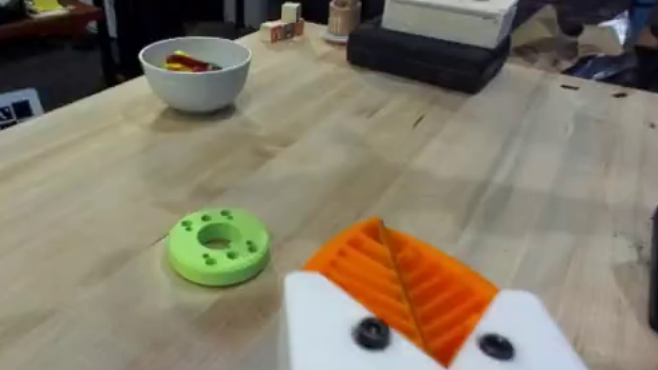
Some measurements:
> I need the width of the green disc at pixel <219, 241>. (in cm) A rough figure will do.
9 centimeters.
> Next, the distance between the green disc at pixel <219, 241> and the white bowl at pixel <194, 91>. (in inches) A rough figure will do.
10 inches.
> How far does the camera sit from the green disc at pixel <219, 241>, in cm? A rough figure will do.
45 centimeters.
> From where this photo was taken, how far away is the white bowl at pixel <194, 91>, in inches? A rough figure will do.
24 inches.
